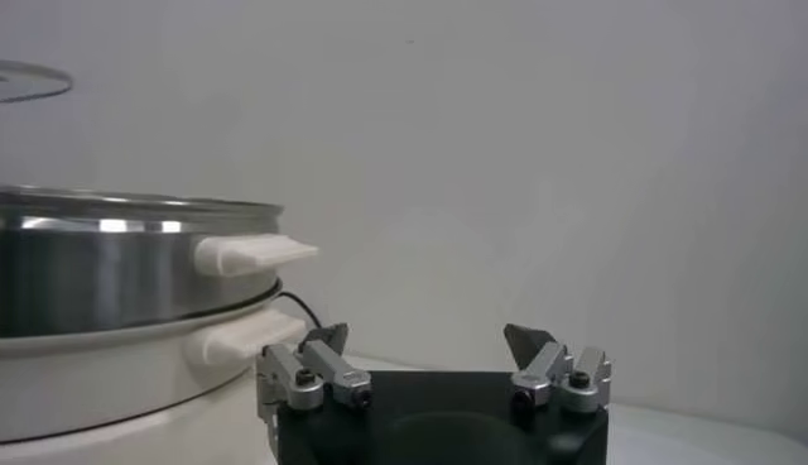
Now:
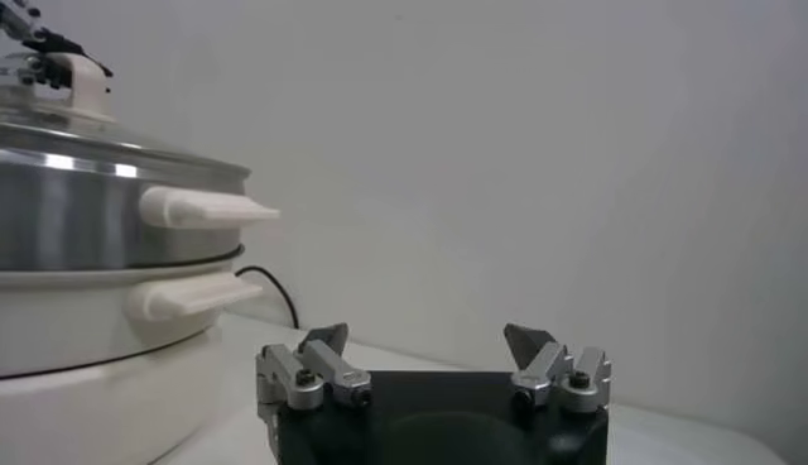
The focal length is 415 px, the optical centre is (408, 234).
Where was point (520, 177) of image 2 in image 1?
[538, 190]
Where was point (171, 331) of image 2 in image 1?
[224, 372]
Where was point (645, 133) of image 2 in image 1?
[660, 140]
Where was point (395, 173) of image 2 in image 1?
[414, 193]
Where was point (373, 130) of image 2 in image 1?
[389, 152]
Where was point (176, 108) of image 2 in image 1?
[195, 141]
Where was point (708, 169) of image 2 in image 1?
[726, 173]
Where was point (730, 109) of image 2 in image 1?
[743, 112]
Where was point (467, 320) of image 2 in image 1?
[494, 333]
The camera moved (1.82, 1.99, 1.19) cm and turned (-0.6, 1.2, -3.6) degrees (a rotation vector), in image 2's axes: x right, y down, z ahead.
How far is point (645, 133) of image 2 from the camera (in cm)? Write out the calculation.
Same point in image 1: (660, 140)
Lens distortion: small
Corrected for the turn = (660, 140) rotated by (0.6, -1.2, 3.6) degrees = (654, 152)
Disparity in y = 152 - 133 = 19 px
Pixels from centre = 152 - 234 = -82 px
Depth = (focal length · move down - pixels from centre · move ahead) / disparity = (415 · 1.99 - (-82) · 1.19) / 19 = (825.85 - (-97.58)) / 19 = 923.43 / 19 = 48.6 cm
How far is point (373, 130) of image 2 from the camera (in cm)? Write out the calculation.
Same point in image 1: (389, 152)
Lens distortion: small
Corrected for the turn = (389, 152) rotated by (0.6, -1.2, 3.6) degrees = (386, 146)
Disparity in y = 146 - 130 = 16 px
Pixels from centre = 146 - 234 = -88 px
Depth = (focal length · move down - pixels from centre · move ahead) / disparity = (415 · 1.99 - (-88) · 1.19) / 16 = (825.85 - (-104.72)) / 16 = 930.57 / 16 = 58.2 cm
